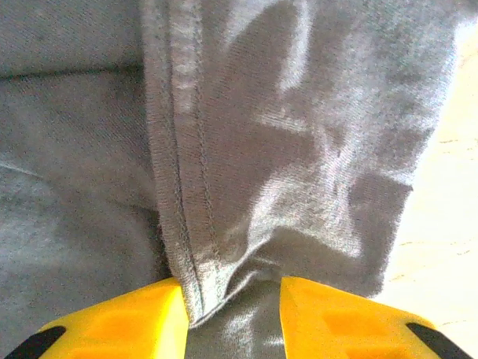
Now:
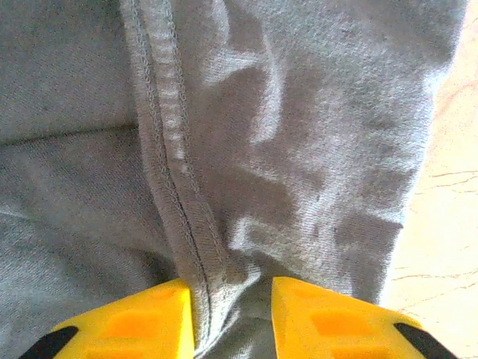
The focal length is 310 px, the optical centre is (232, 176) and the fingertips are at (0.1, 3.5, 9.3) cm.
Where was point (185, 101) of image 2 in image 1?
[201, 43]
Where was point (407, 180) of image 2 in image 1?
[423, 140]
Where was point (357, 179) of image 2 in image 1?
[374, 137]
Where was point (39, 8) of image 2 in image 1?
out of view
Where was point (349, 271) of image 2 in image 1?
[360, 231]
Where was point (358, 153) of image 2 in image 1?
[378, 109]
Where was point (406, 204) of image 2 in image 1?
[419, 165]
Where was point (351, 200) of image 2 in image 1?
[366, 159]
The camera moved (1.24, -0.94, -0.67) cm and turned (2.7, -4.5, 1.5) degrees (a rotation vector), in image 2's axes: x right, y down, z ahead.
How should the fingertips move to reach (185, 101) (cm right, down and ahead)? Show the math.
Match in image 1: (201, 43)
Lens distortion: small
With the camera's turn undone = (201, 43) rotated by (-2.7, 4.5, -1.5) degrees = (223, 61)
Parallax in y = 61 - 101 = -40 px
Pixels from centre = 61 - 176 = -115 px
Depth = (focal length * move down - pixels from centre * move ahead) / parallax = (310 * (-0.94) - (-115) * (-0.67)) / (-40) = (-291.4 - 77.05) / (-40) = -368.45 / (-40) = 9.2 cm
Right of the camera = (x - centre x) * depth / focal length = (185 - 232) * 9.2 / 310 = -1.4 cm
Down from the camera = (y - centre y) * depth / focal length = (101 - 176) * 9.2 / 310 = -2.2 cm
From the fingertips = (right, down, depth) - fingertips = (-1.4, -2.2, 9.2) - (0.1, 3.5, 9.3) = (-1.5, -5.7, -0.1) cm
Between the fingers? no
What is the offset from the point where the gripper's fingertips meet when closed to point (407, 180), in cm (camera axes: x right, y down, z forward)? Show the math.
Match in image 1: (423, 140)
Lens distortion: small
With the camera's turn undone = (423, 140) rotated by (-2.7, 4.5, -1.5) degrees = (456, 148)
Parallax in x = 456 - 407 = 49 px
Pixels from centre = 456 - 232 = 224 px
Depth = (focal length * move right - pixels from centre * move ahead) / parallax = (310 * 1.24 - 224 * (-0.67)) / 49 = (384.4 - (-150.08)) / 49 = 534.48 / 49 = 10.9 cm
Right of the camera = (x - centre x) * depth / focal length = (407 - 232) * 10.9 / 310 = 6.2 cm
Down from the camera = (y - centre y) * depth / focal length = (180 - 176) * 10.9 / 310 = 0.1 cm
From the fingertips = (right, down, depth) - fingertips = (6.2, 0.1, 10.9) - (0.1, 3.5, 9.3) = (6.1, -3.4, 1.6) cm
Between the fingers? no
